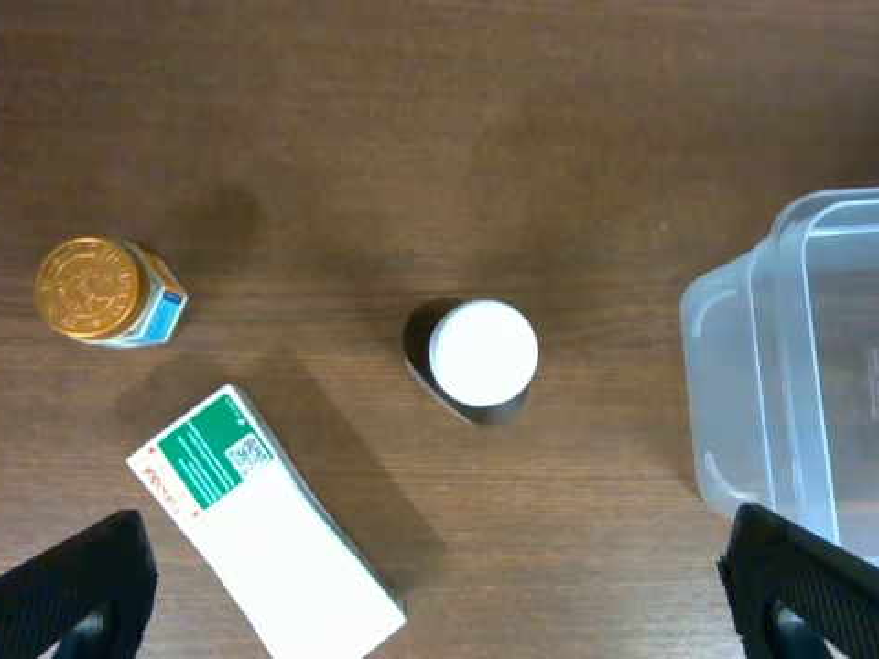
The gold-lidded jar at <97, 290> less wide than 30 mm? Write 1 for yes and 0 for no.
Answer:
0
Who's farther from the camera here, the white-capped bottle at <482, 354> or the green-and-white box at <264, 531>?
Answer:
green-and-white box
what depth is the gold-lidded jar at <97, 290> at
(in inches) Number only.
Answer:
8.7
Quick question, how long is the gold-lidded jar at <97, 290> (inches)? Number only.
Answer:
2.3
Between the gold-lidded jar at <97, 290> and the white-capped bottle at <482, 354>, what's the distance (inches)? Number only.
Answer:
6.0
